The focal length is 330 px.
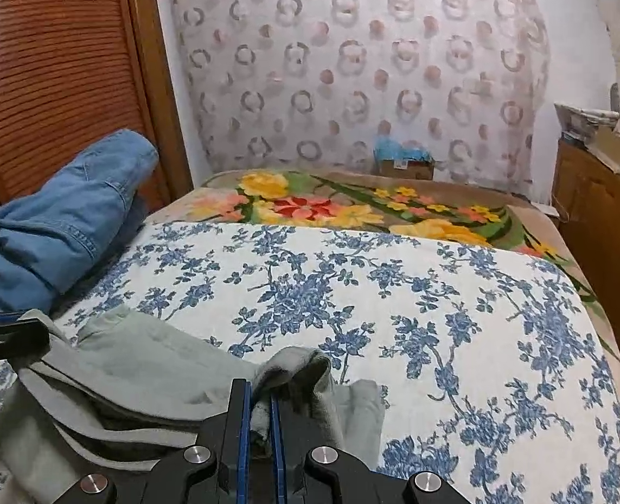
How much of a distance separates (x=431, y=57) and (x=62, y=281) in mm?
1996

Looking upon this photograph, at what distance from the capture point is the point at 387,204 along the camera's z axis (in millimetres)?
1210

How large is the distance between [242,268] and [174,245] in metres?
0.11

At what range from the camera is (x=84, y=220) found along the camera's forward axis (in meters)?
0.31

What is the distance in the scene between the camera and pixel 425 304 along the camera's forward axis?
271 millimetres

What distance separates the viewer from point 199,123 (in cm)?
211.9

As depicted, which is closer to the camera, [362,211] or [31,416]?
[31,416]

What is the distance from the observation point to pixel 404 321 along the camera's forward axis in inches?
10.05

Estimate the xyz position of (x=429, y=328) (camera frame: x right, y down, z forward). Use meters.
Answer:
(0.093, 0.055, 0.248)

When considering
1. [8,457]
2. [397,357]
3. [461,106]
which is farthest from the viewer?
[461,106]

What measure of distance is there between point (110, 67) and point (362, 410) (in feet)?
4.25

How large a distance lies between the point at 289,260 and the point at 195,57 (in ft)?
6.97

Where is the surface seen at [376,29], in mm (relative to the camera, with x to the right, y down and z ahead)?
(418, -1265, 1626)

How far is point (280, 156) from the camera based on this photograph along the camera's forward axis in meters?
2.12

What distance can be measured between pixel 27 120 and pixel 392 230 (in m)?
1.12

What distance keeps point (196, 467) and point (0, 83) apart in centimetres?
102.9

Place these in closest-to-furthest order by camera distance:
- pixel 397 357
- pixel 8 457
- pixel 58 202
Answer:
pixel 8 457
pixel 397 357
pixel 58 202

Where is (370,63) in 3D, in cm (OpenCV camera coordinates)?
(37.7, -107.5, 173.4)

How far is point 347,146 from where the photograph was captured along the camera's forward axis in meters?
1.99

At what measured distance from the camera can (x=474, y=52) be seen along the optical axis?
4.995ft

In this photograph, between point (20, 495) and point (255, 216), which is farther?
point (255, 216)

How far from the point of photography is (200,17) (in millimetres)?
1752

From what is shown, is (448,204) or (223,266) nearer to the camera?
(223,266)
